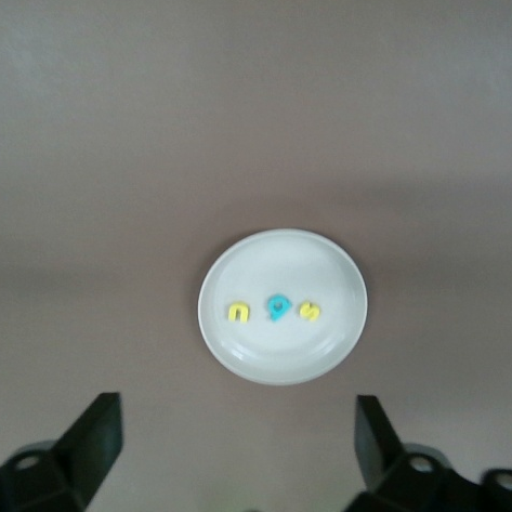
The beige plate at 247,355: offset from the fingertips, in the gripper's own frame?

0.014 metres left, 0.108 metres down, 0.348 metres forward

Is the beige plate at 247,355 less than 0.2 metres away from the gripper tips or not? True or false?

false

